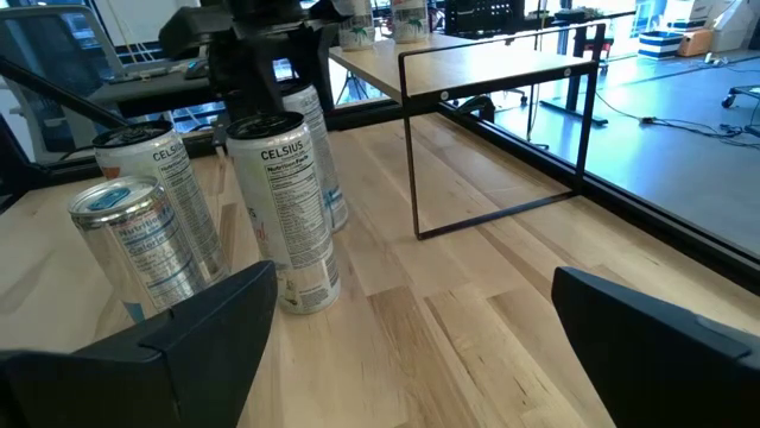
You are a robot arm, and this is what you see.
If the robot grabbed the white can seen at 299,93 when it meant to grab the slim can seen at 138,149, did it err to the left or right? Right.
Were the wrist camera rolled upside down about its lens axis, would the slim can seen at 138,149 show up to the right or left of the white can seen at 299,93? Right.
